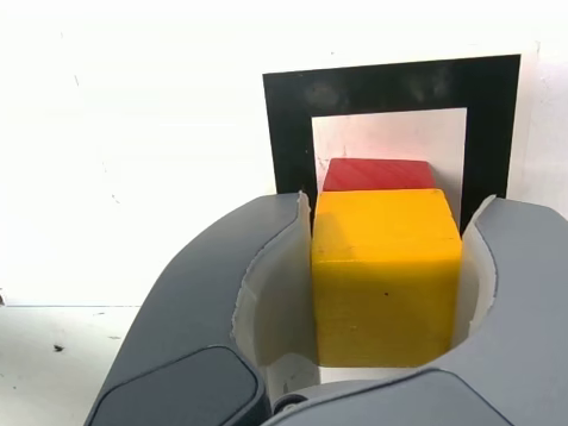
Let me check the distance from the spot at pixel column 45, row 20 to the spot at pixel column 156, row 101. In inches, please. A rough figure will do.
2 in
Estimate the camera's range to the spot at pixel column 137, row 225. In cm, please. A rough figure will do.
23 cm
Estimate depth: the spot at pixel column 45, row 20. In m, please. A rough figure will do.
0.19 m
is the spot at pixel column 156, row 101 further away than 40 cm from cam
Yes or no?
no
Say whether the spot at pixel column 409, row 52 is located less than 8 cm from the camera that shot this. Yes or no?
no
